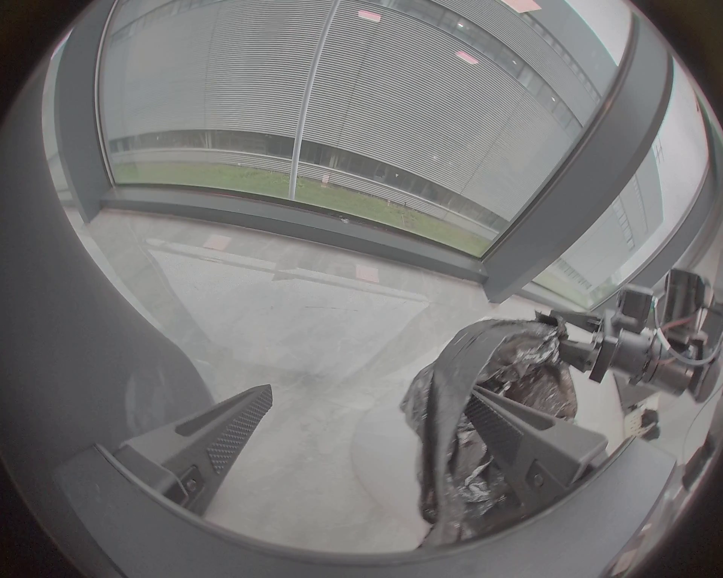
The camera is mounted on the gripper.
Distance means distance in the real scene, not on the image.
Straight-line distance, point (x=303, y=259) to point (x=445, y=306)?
Approximately 40.6 cm.
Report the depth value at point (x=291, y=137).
Close to 34.3 cm.
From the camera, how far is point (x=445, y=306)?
Depth: 53.2 cm.
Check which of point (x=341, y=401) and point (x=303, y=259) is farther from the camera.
Probably point (x=303, y=259).
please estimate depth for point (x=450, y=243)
About 59.6 cm.
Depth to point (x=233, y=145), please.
Around 33.2 cm.
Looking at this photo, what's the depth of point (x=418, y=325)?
About 46.2 cm from the camera.
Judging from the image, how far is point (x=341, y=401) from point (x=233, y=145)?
Estimated: 58.0 cm.
